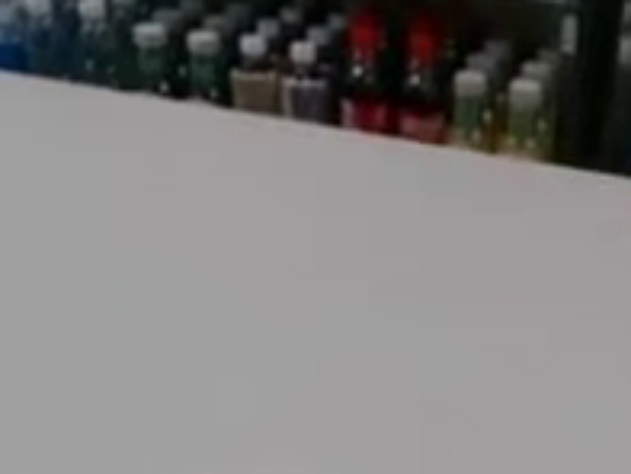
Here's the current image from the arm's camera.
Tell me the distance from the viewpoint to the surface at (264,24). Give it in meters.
Around 1.501 meters
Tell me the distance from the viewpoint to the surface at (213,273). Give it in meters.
Around 0.475 meters
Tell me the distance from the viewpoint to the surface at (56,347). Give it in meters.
Around 0.434 meters
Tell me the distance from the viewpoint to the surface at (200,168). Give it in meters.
Around 0.563 meters
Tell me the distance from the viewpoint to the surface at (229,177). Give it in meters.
Around 0.552 meters
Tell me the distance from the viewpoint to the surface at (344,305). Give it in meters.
Around 0.450 meters
